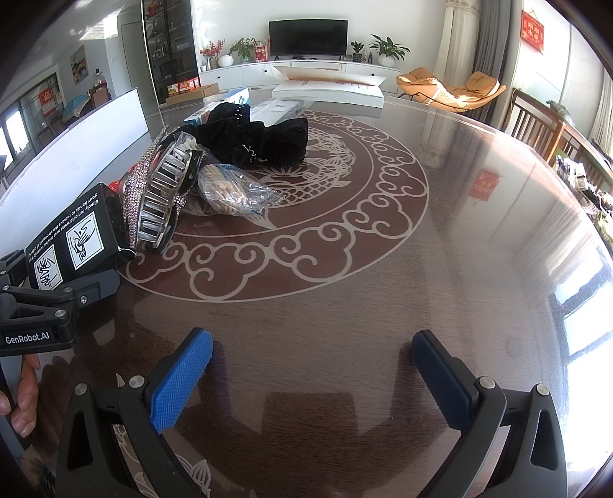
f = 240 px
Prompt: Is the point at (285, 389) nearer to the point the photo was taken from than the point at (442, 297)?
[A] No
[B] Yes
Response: B

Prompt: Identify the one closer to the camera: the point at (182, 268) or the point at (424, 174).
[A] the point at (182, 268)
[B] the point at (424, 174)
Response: A

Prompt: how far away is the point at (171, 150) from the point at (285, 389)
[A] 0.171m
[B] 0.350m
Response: A

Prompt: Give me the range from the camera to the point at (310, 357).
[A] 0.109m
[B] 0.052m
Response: A

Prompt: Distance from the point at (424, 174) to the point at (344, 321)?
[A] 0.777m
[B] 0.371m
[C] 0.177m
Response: C

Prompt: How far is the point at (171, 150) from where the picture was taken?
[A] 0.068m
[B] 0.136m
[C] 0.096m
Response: B

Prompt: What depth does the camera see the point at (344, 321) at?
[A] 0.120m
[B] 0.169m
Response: A

